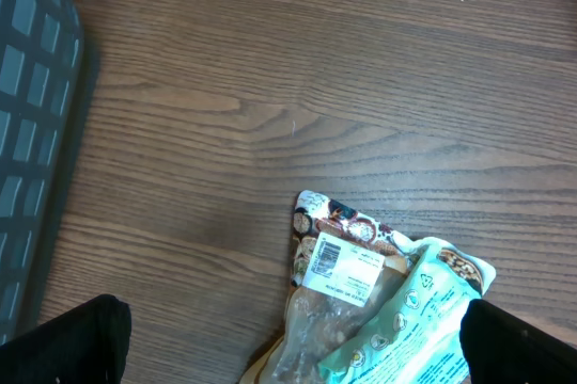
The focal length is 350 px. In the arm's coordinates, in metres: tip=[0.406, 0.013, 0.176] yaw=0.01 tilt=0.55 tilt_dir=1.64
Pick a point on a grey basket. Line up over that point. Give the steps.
Grey basket: at (15, 37)
Going straight down, the gripper lands at: (298, 260)
Gap right in the image ≈ -0.155 m
Gap up in the image ≈ 0.127 m
Image right, in the arm's axes = (cos(yaw), sin(yaw)) = (cos(0.01), sin(0.01)) = (1.000, 0.010)
Image up, in the arm's axes = (-sin(yaw), cos(yaw)) = (-0.010, 1.000)
Move = gap right × image right + gap up × image up = -0.155 × (1.000, 0.010) + 0.127 × (-0.010, 1.000) = (-0.156, 0.125) m
Target = tip + move = (0.406, 0.013) + (-0.156, 0.125) = (0.250, 0.138) m
Length of the move = √((-0.156)² + 0.125²) = 0.200 m
Lined up before the move (within 0.02 m)? 0.200 ≥ 0.02, so no
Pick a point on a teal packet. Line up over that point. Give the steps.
Teal packet: at (404, 350)
Going straight down, the gripper lands at: (298, 260)
Gap right in the image ≈ 0.068 m
Gap up in the image ≈ -0.055 m
Image right, in the arm's axes = (cos(yaw), sin(yaw)) = (cos(0.01), sin(0.01)) = (1.000, 0.010)
Image up, in the arm's axes = (-sin(yaw), cos(yaw)) = (-0.010, 1.000)
Move = gap right × image right + gap up × image up = 0.068 × (1.000, 0.010) + (-0.055) × (-0.010, 1.000) = (0.069, -0.054) m
Target = tip + move = (0.406, 0.013) + (0.069, -0.054) = (0.475, -0.041) m
Length of the move = √(0.069² + (-0.054)²) = 0.088 m
Lined up before the move (within 0.02 m)? 0.088 ≥ 0.02, so no
